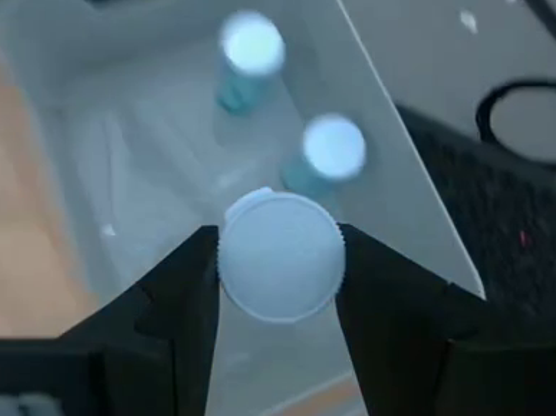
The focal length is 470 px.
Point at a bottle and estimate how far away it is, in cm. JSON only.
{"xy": [252, 48], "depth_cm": 20.0}
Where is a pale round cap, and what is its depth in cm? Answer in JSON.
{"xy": [280, 240], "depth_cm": 9.6}
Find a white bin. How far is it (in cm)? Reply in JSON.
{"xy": [102, 22], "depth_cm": 21.5}
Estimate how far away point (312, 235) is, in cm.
9.6
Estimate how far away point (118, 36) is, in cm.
23.0
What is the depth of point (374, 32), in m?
1.23
